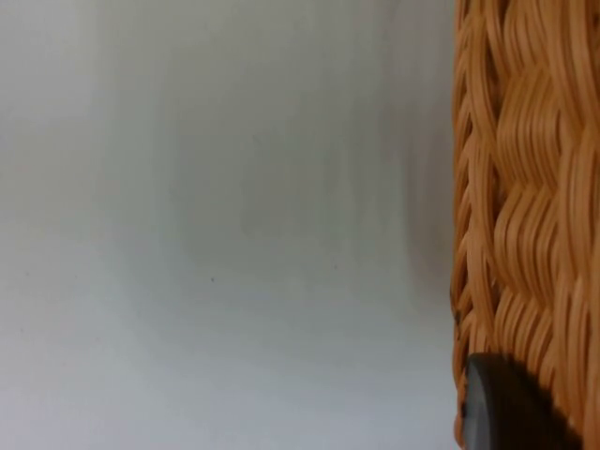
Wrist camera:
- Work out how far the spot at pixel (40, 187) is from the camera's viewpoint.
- 6.6 inches
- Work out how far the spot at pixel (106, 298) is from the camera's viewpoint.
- 7.1 inches
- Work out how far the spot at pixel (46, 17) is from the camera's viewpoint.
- 6.4 inches
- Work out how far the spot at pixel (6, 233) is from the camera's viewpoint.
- 6.6 inches
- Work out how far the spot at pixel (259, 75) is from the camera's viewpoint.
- 7.5 inches
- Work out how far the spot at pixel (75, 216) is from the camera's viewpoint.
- 6.8 inches
